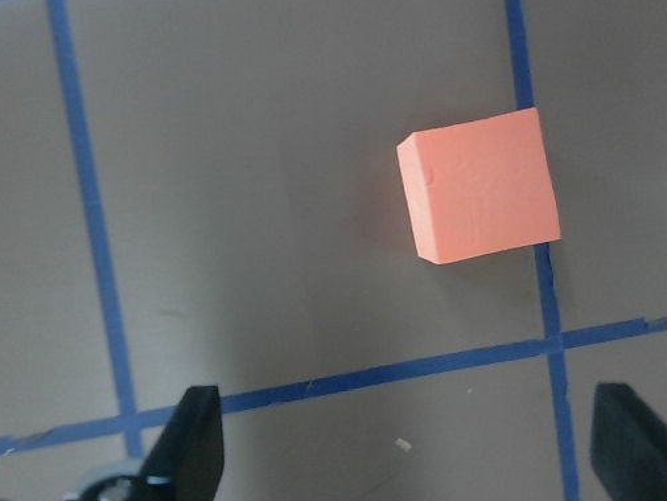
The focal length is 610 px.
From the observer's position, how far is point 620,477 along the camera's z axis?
123mm

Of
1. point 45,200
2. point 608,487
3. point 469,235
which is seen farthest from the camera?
point 45,200

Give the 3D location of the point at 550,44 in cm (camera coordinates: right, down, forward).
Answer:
(12.6, -12.0, 35.4)

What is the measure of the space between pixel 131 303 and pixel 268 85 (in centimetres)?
14.2

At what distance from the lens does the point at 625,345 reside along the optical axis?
0.347 m

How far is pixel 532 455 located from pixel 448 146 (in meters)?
0.183

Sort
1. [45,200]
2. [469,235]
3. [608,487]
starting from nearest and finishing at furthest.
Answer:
[608,487] → [469,235] → [45,200]

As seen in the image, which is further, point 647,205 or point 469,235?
point 647,205

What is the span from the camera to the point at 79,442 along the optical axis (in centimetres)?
33.8

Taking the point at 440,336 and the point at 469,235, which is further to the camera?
the point at 440,336

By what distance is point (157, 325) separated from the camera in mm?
340

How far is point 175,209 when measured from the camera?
341mm

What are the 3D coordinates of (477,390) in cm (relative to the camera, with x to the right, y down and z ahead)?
(8.2, 7.9, 34.4)

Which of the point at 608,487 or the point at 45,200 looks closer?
the point at 608,487

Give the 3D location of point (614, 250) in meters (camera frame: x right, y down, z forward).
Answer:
(0.163, 0.000, 0.350)

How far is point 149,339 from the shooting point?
0.339m

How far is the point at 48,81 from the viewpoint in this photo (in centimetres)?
34.0

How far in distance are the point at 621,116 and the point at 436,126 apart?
10.9 centimetres

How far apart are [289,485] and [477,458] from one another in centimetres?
10.6

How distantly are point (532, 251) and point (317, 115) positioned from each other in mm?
145

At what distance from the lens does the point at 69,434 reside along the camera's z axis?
33.8 cm

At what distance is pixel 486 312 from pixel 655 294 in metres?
0.100

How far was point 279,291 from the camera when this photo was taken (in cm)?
34.2
